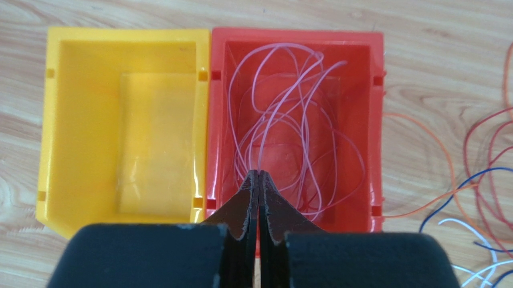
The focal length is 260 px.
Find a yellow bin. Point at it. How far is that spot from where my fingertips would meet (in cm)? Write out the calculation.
Where the fingertips would meet: pixel (258, 179), depth ≈ 14.9 cm
Yellow bin: pixel (123, 142), depth ≈ 26.0 cm
Ahead = object depth − fingertip depth = 26.0 − 14.9 = 11.1 cm
Right of the fingertips ≈ -13.7 cm
Down from the fingertips ≈ -2.3 cm
Total distance = √(ahead² + right² + down²) = √(11.1² + (-13.7)² + (-2.3)²) = 17.8 cm
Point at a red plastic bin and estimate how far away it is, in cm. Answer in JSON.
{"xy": [351, 87], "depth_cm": 21.8}
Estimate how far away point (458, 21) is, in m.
0.25
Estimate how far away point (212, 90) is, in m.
0.18
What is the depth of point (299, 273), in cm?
3.0
